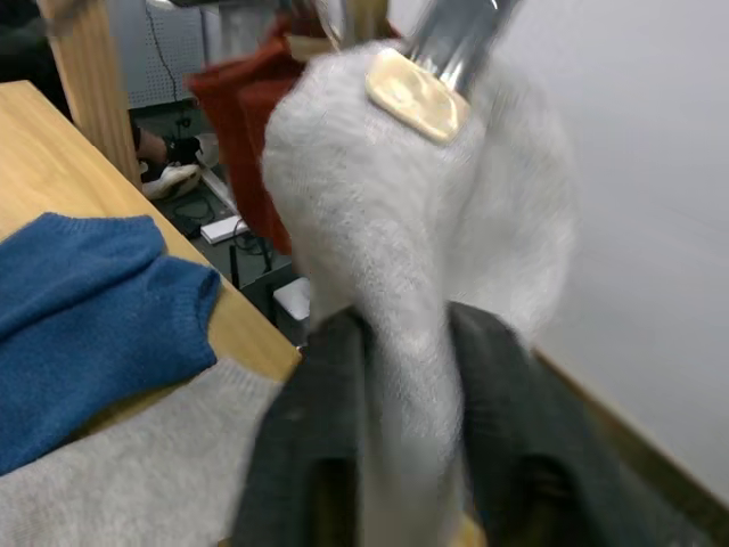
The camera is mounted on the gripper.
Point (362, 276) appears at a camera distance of 8.1 cm.
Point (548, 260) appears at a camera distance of 11.7 cm.
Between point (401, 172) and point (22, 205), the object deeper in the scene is point (22, 205).
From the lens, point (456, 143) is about 10.4 cm away.
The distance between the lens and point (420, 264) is 8.2 cm.
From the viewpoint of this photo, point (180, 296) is 28.9 cm away.
